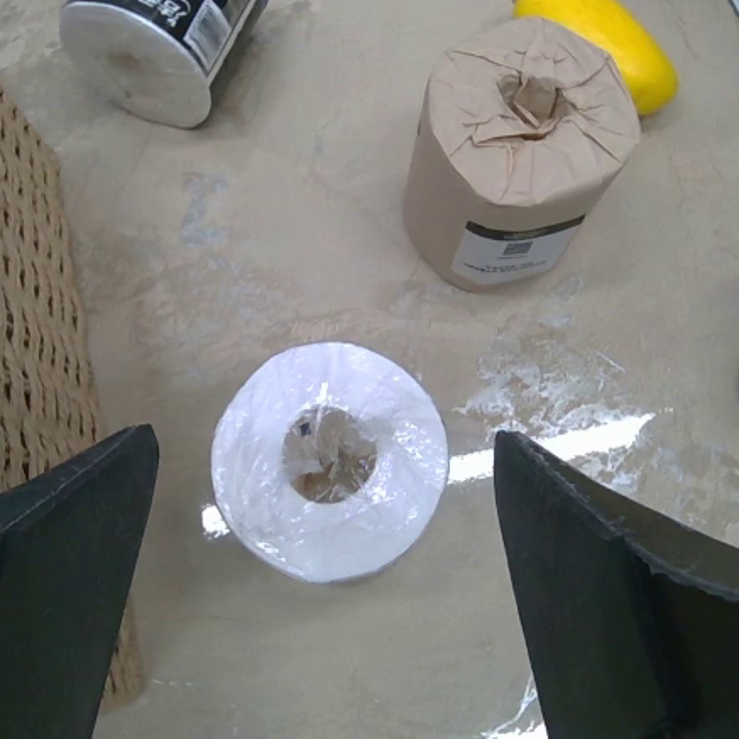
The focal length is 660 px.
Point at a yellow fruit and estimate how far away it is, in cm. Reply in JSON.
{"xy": [587, 10], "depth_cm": 41.7}
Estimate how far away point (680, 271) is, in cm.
41.2
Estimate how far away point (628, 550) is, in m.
0.08
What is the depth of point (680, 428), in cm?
37.7
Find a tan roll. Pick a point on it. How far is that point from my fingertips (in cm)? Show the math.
Where the fingertips would meet: at (322, 447), depth ≈ 14.8 cm
Tan roll: at (530, 129), depth ≈ 32.3 cm
Forward = object depth - fingertip depth = 32.3 - 14.8 = 17.5 cm
Right of the fingertips ≈ 9.2 cm
Down from the fingertips ≈ -12.7 cm
Distance = √(forward² + right² + down²) = √(17.5² + 9.2² + (-12.7)²) = 23.5 cm
